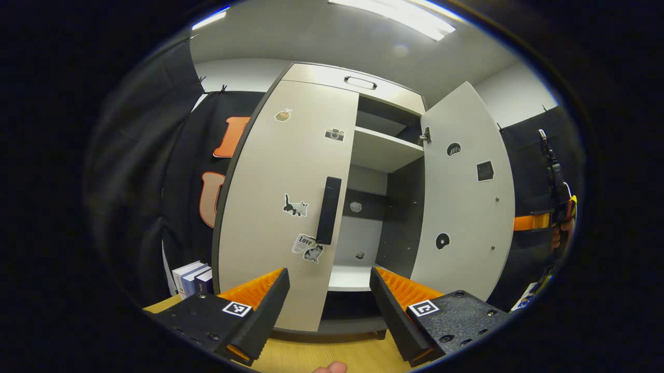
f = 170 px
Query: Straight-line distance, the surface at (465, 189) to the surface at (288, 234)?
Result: Estimated: 16.0 inches.
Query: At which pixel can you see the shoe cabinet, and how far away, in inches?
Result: (363, 83), 17.9 inches
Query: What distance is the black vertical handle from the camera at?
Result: Looks like 12.4 inches.
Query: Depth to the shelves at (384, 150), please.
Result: Estimated at 19.9 inches.
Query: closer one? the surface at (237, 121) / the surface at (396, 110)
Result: The surface at (396, 110) is nearer.
